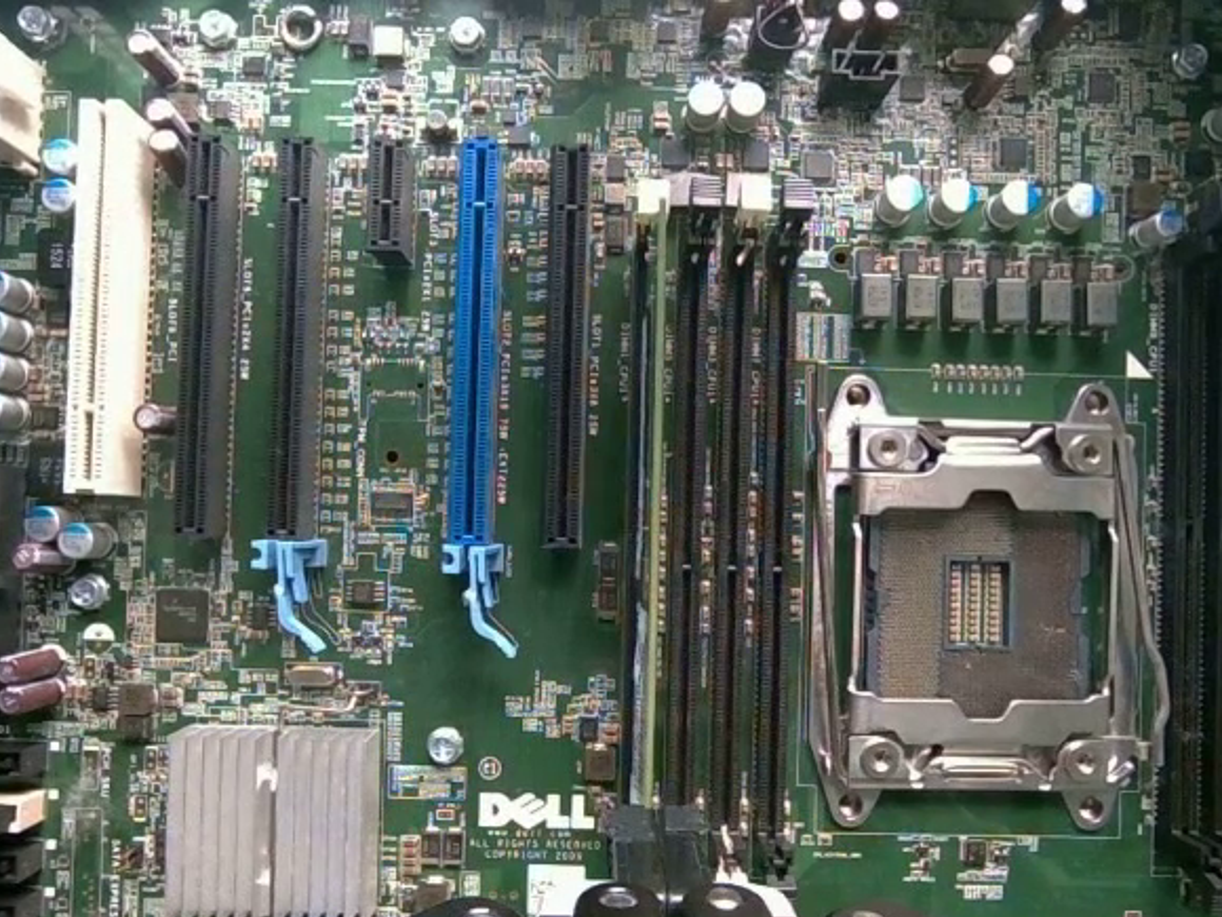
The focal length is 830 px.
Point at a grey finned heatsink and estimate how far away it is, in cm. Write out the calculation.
Location: (270, 810)
Edges: (167, 824), (378, 824)
Apparent size = 378 − 167 = 211 px
True size ≈ 4.6 cm
Depth = focal length × true size / apparent size = 830 × 4.6 / 211 = 18.1 cm
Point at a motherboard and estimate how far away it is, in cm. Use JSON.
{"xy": [538, 431], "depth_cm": 19.3}
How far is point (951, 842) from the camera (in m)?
0.19
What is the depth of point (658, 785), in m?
0.19
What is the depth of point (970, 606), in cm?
19.1
